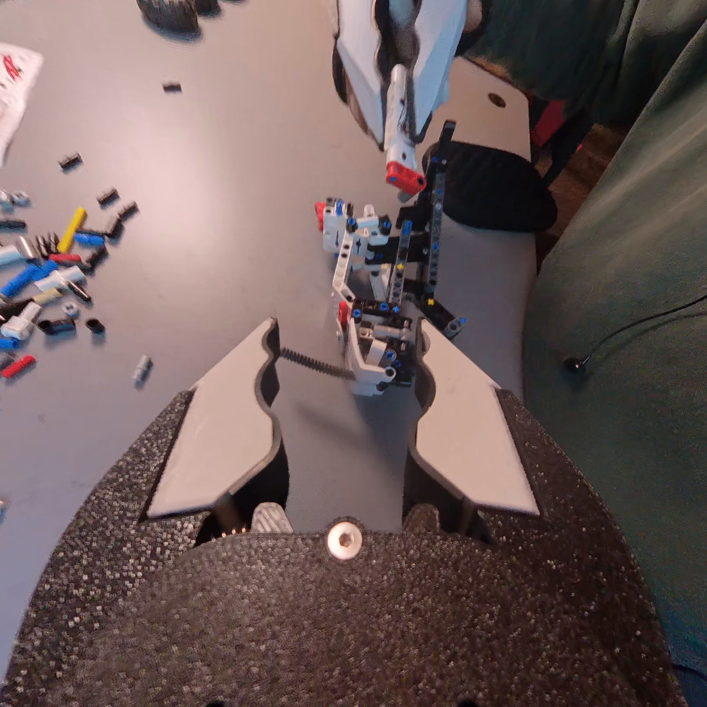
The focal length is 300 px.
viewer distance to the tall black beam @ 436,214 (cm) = 19
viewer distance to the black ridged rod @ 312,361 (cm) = 20
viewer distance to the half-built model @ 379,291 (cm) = 23
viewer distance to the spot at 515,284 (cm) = 33
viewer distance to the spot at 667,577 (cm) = 16
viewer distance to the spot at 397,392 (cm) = 24
